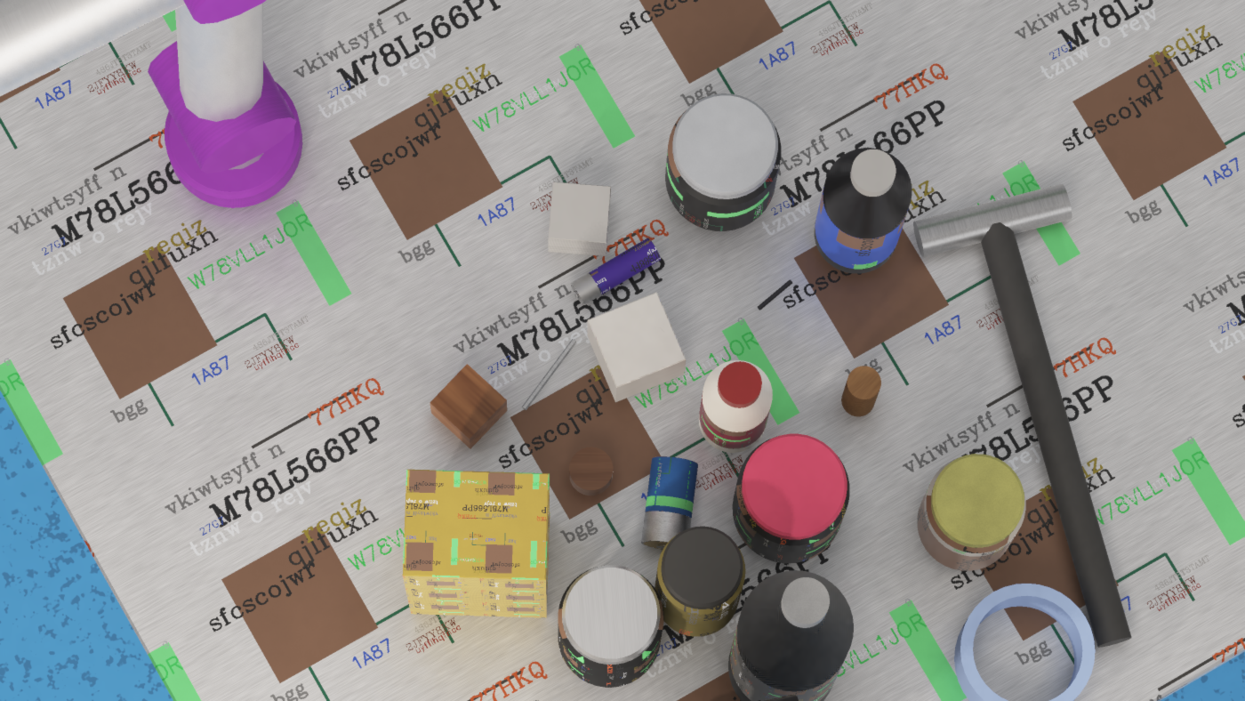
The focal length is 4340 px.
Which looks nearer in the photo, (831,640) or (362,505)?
(831,640)

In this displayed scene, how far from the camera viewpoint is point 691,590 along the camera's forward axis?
2927mm

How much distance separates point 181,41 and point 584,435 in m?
0.445

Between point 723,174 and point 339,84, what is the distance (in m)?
0.306

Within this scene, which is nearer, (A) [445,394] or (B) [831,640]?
(B) [831,640]

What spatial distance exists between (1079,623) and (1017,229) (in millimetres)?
291

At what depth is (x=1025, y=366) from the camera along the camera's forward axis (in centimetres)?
307.3

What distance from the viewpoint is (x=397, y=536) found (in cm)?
306.4

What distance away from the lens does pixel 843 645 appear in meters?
2.854

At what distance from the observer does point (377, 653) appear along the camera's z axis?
9.995 feet

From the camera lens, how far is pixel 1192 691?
13.094ft

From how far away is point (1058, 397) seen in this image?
10.071 feet

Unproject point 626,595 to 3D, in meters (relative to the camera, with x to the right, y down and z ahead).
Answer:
(0.003, 0.166, 2.942)

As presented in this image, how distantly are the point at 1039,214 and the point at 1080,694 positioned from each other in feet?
1.122

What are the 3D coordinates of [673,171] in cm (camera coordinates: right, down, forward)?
(3.6, -12.5, 303.8)

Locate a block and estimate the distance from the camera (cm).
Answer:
(636, 347), 304.1 cm

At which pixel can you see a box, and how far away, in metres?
[477, 543], 2.890 metres

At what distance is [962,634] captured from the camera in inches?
118.38
